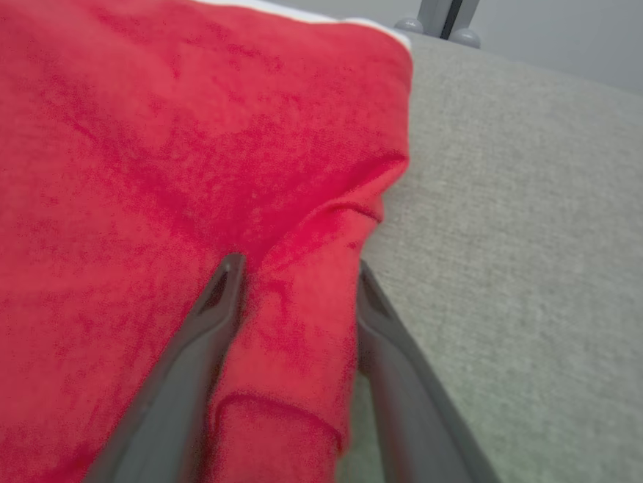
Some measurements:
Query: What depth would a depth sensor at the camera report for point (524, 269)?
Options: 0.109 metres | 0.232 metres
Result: 0.109 metres
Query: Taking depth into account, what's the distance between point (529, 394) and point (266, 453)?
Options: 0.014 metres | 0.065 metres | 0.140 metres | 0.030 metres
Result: 0.065 metres
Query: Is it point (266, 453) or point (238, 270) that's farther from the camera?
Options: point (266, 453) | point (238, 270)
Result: point (238, 270)
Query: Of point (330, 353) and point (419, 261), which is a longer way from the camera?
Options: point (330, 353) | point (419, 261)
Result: point (419, 261)
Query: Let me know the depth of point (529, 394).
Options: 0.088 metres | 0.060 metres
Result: 0.088 metres
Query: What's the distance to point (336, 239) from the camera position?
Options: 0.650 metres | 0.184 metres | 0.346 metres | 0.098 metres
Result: 0.098 metres
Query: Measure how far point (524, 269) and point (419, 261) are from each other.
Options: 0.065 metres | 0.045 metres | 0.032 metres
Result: 0.032 metres
